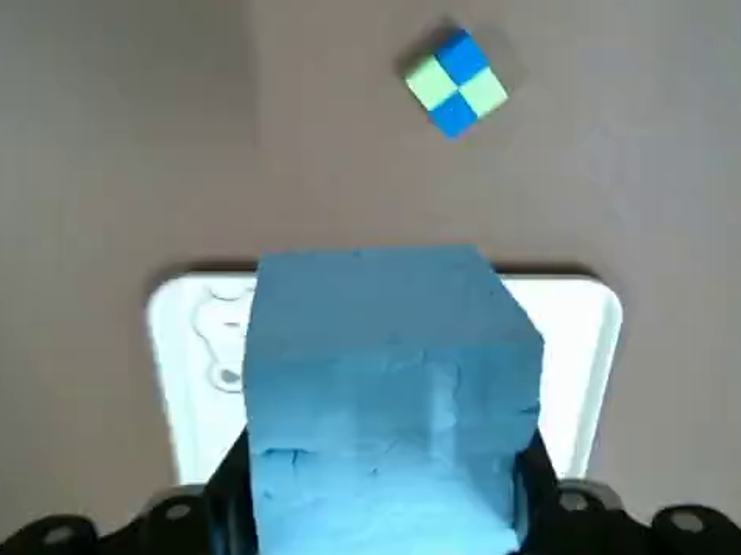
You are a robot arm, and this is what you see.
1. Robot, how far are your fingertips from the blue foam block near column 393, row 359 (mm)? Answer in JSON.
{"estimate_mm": 49}
